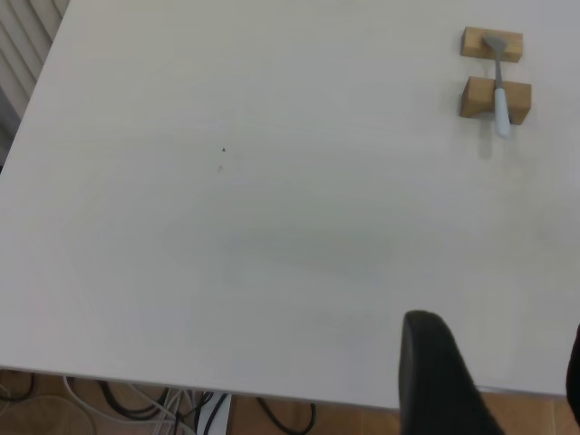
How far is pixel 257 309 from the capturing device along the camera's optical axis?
1.567ft

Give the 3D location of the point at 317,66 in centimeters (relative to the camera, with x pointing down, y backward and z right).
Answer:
(-16.8, -59.3, 2.3)

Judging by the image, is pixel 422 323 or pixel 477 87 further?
pixel 477 87

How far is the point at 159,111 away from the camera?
0.568 meters

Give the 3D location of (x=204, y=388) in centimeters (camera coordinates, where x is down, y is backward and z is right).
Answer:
(13.3, -45.2, -7.4)

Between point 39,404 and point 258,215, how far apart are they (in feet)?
3.425

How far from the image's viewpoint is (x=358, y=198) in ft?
1.722

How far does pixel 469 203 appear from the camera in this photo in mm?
522

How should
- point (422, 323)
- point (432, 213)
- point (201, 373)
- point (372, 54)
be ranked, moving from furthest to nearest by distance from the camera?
1. point (372, 54)
2. point (432, 213)
3. point (201, 373)
4. point (422, 323)

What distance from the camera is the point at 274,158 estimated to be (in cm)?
54.4

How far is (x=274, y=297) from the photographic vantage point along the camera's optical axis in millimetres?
482

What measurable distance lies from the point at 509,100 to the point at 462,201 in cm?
11.0

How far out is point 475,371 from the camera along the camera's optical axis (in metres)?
0.455

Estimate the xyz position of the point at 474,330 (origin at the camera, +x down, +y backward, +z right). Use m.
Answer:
(0.089, -0.469, 0.150)

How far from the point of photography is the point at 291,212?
0.518m

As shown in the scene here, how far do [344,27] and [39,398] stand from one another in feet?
3.696

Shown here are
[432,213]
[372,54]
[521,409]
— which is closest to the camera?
[432,213]

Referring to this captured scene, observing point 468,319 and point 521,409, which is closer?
point 468,319

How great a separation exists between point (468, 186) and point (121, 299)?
33.4cm

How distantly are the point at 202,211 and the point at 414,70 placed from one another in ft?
0.889

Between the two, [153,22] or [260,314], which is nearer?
[260,314]

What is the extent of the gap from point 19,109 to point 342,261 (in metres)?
0.758

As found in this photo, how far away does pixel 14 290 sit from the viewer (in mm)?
486
